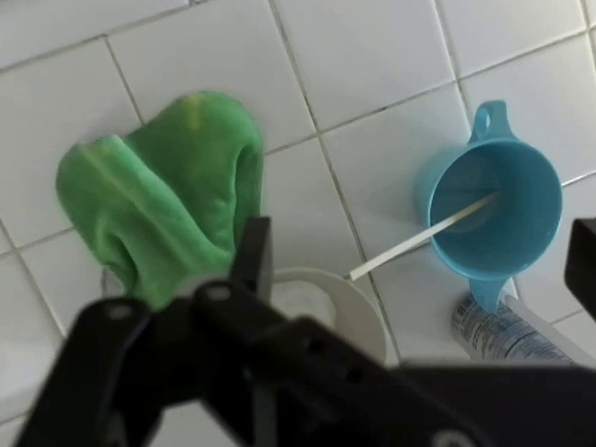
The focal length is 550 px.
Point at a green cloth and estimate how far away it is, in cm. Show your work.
Position in the image: (160, 188)
Opposite edges: (87, 243), (262, 147)
Span in the image = √((262 − 87)² + (243 − 147)²) = 200 px
Real span ≈ 13.5 cm
Distance = focal length × real span ÷ span in the image = 550 × 13.5 ÷ 200 = 37.1 cm
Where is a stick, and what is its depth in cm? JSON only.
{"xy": [449, 222], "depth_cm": 39.7}
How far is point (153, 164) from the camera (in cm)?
37.4
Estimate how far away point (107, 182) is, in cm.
36.1
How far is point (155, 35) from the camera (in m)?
0.369
